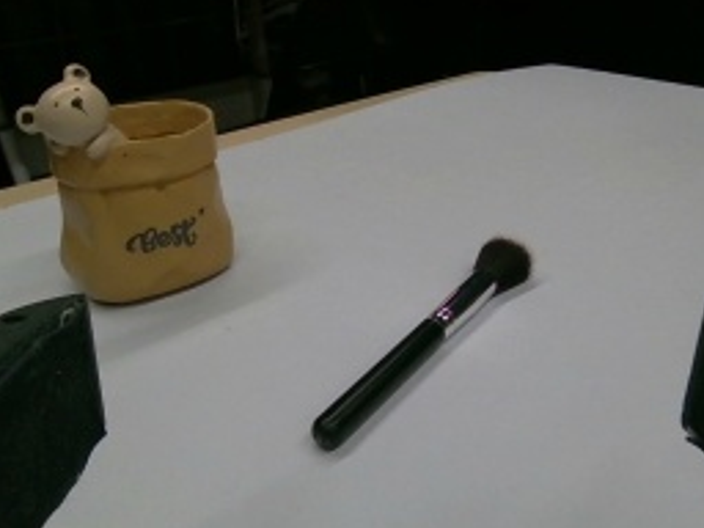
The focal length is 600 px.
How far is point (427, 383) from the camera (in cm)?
22.8
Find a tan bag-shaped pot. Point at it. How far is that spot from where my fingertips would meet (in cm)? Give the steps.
Where the fingertips would meet: pixel (405, 324), depth ~ 11.2 cm
Tan bag-shaped pot: pixel (141, 199), depth ~ 26.2 cm
Forward = object depth - fingertip depth = 26.2 - 11.2 = 15.0 cm
Right of the fingertips ~ -10.2 cm
Down from the fingertips ~ -5.2 cm
Distance = sqrt(forward**2 + right**2 + down**2) = sqrt(15.0**2 + (-10.2)**2 + (-5.2)**2) = 18.9 cm
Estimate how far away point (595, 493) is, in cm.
18.3
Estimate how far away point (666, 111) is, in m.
0.522
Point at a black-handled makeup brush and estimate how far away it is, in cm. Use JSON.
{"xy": [416, 345], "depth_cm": 23.5}
